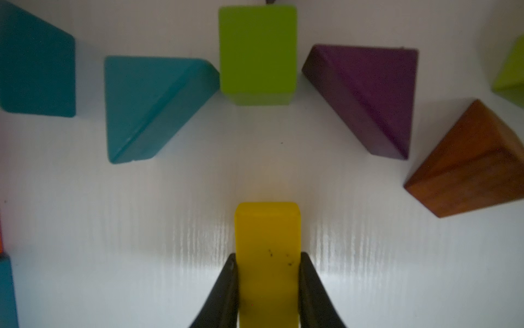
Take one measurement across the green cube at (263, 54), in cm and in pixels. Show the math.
Real size ≈ 3.1 cm
Edges: (219, 54), (297, 54)
Apparent size = 297 − 219 = 78 px
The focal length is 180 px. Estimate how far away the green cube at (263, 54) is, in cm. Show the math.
Depth = focal length × real size ÷ apparent size = 180 × 3.1 ÷ 78 = 7.2 cm
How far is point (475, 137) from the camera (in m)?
0.085
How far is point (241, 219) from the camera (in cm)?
8.3
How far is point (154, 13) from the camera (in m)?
0.098
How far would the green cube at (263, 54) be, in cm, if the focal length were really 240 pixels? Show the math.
Depth = focal length × real size ÷ apparent size = 240 × 3.1 ÷ 78 = 9.5 cm
